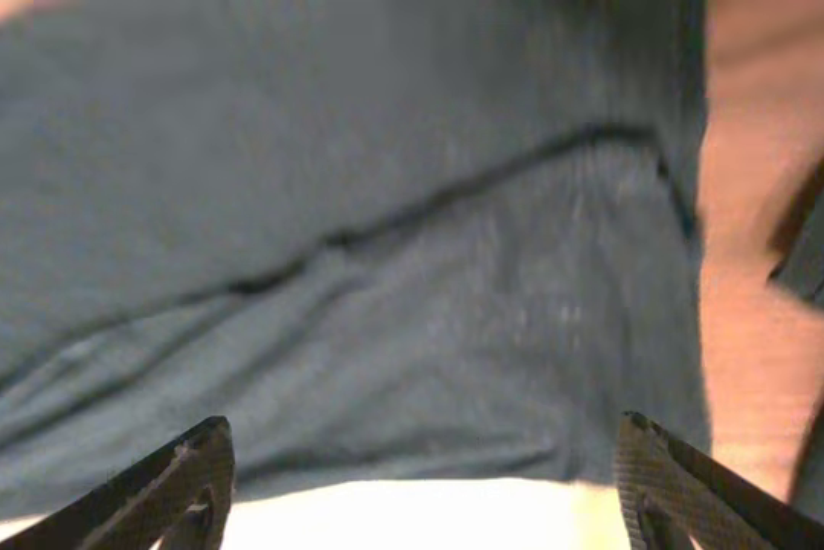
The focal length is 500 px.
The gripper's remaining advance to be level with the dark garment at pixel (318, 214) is 13.7cm.
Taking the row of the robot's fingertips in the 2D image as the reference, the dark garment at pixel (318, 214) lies above it.
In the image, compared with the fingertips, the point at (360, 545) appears lower.
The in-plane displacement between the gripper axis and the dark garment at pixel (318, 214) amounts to 4.5cm to the left and 0.4cm up.
